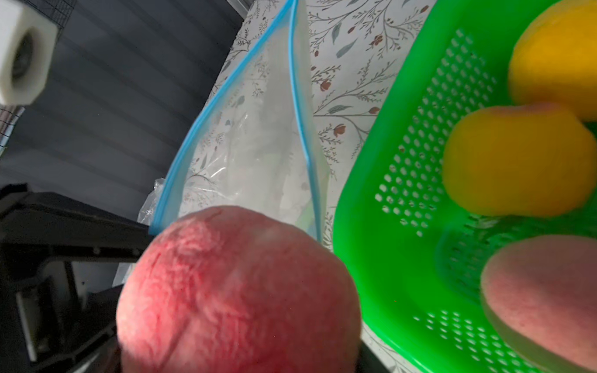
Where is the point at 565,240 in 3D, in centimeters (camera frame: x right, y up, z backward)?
(13.2, -2.6, -18.0)

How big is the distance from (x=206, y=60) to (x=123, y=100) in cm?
20.1

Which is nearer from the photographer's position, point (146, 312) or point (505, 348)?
point (146, 312)

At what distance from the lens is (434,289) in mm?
234

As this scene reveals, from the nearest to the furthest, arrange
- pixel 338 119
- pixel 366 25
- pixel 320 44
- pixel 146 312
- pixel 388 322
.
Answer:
pixel 146 312 < pixel 388 322 < pixel 338 119 < pixel 366 25 < pixel 320 44

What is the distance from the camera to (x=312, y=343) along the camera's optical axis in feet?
0.232

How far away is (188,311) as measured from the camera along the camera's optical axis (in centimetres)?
6.6

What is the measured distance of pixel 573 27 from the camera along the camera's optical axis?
196 millimetres

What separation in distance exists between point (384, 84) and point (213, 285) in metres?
0.333

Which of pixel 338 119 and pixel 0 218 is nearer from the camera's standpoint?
pixel 0 218

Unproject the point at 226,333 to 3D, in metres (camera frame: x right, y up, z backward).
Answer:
(-0.017, -0.031, -0.065)

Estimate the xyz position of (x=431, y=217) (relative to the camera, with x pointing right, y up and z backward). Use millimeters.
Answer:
(100, -22, -256)

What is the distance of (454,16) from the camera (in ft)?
0.746

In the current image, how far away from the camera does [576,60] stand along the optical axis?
0.198 metres

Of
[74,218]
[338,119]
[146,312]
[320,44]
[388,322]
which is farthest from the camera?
[320,44]

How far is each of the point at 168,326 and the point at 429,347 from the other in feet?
0.467

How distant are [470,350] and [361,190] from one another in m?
0.099

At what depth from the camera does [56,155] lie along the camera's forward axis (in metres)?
0.442

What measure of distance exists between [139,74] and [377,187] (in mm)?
510

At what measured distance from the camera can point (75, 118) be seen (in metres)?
0.452

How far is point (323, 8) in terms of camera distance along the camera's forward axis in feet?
1.517

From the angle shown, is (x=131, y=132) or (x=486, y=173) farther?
(x=131, y=132)

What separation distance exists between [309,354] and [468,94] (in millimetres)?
240
